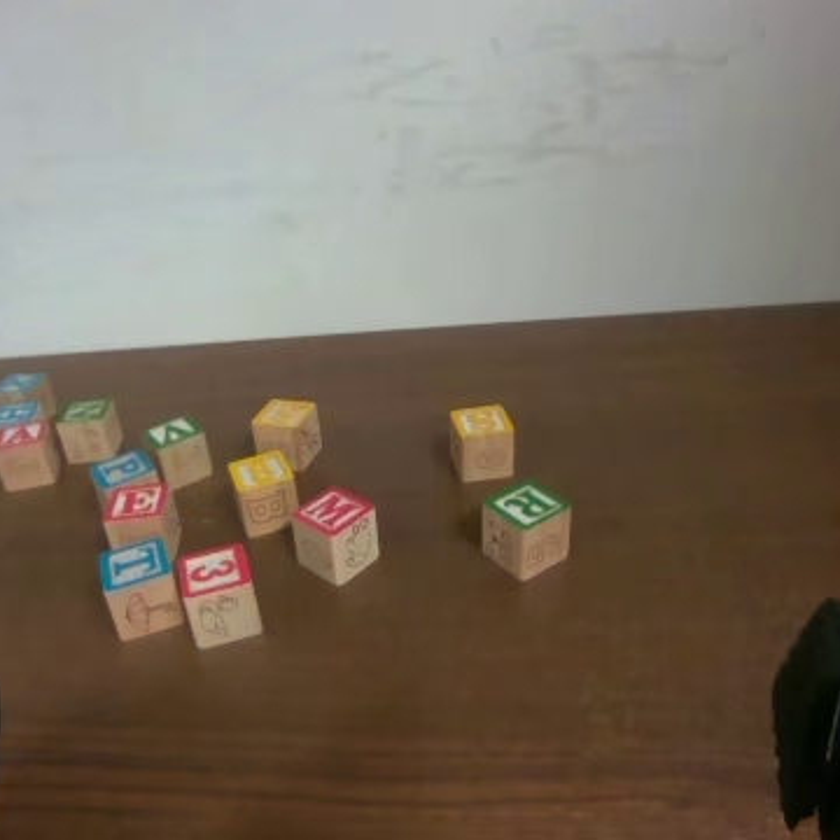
Please tell me the depth of the wooden cube near (528,514) as seen from the camera. No need to be exact. Spell it out. thirty-five centimetres
If you measured the block near (218,586) with a tape, what would you get along its longest side? No need to be exact. Spell it out. four centimetres
how wide the block near (218,586) is? No need to be exact. Spell it out. three centimetres
